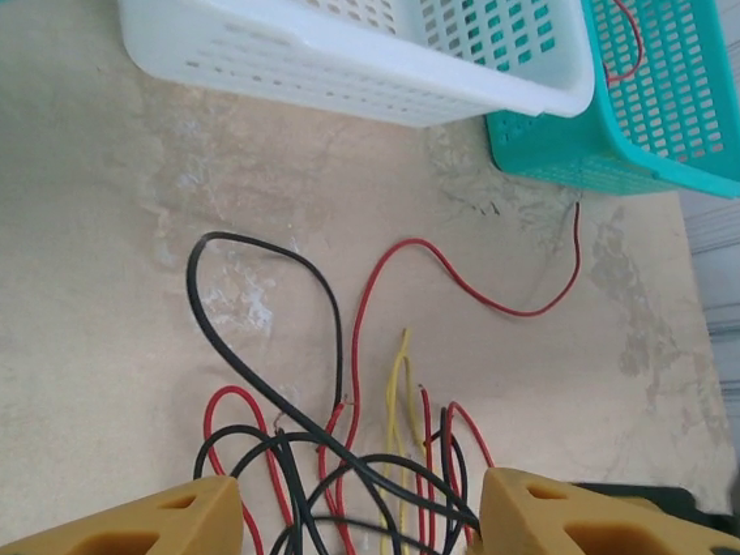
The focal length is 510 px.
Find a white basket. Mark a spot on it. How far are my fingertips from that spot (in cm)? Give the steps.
Where the fingertips would meet: pixel (356, 493), depth ≈ 9.4 cm
White basket: pixel (411, 62), depth ≈ 19.6 cm
Ahead = object depth − fingertip depth = 19.6 − 9.4 = 10.2 cm
Right of the fingertips ≈ 2.2 cm
Down from the fingertips ≈ -12.9 cm
Straight-line distance = √(ahead² + right² + down²) = √(10.2² + 2.2² + (-12.9)²) = 16.6 cm
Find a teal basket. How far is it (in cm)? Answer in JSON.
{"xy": [658, 131], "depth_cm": 48.4}
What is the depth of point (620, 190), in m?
0.448
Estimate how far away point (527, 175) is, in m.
0.400
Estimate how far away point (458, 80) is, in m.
0.213
